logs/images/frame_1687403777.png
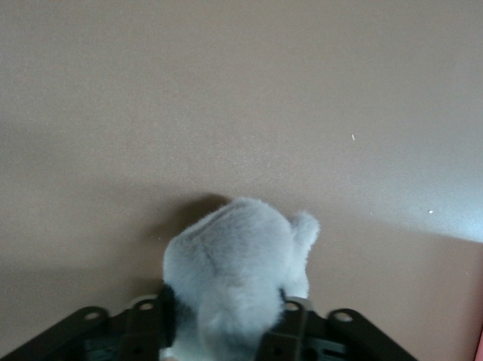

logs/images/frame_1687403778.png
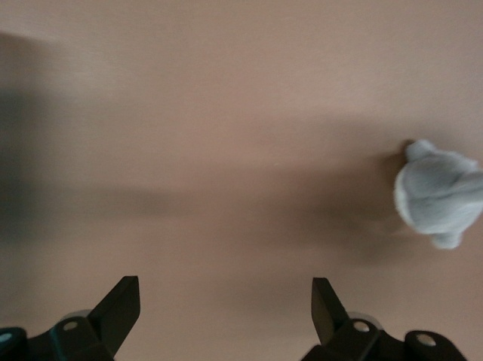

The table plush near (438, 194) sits 26.6cm from the camera.
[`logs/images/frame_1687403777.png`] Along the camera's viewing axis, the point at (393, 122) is 24.3cm out.
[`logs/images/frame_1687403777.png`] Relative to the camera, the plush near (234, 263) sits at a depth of 12.4cm.
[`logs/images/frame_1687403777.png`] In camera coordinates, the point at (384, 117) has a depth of 23.7cm.
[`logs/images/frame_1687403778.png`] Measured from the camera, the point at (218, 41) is 26.9cm away.
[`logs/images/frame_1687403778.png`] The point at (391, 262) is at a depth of 35.9cm.
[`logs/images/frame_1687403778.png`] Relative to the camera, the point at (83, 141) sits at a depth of 28.0cm.
